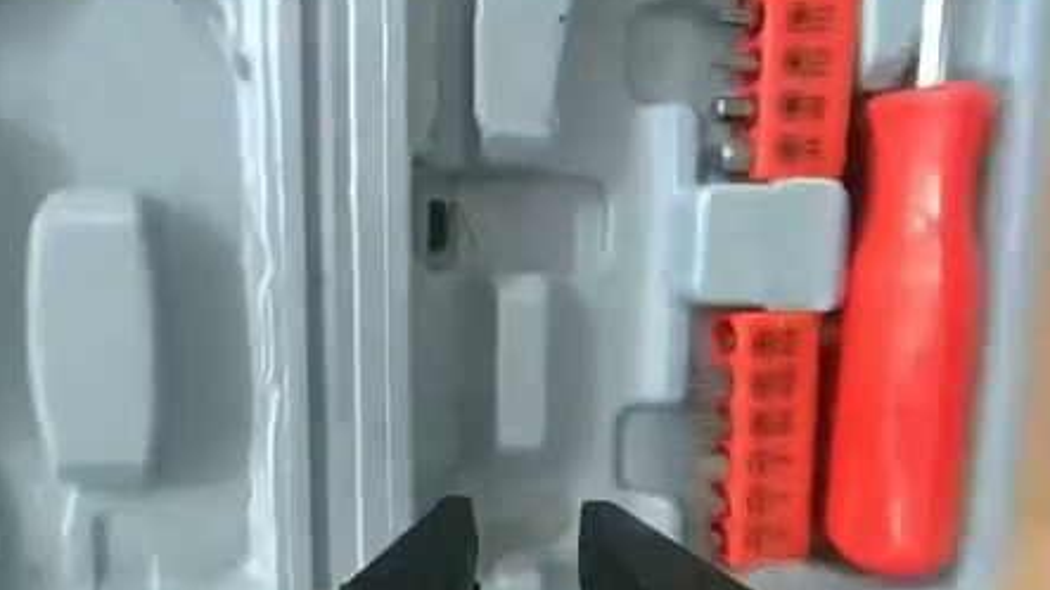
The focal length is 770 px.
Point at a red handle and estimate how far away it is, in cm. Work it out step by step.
Position in the image: (916, 264)
Edge pixels: (888, 575), (933, 89)
Size in pixels = √((933 − 888)² + (575 − 89)²) = 488 px
Physical size ≈ 8.6 cm
Depth = focal length × physical size ÷ size in pixels = 770 × 8.6 ÷ 488 = 13.6 cm
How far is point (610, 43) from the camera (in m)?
0.131
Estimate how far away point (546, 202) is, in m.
0.135
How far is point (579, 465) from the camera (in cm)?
14.4
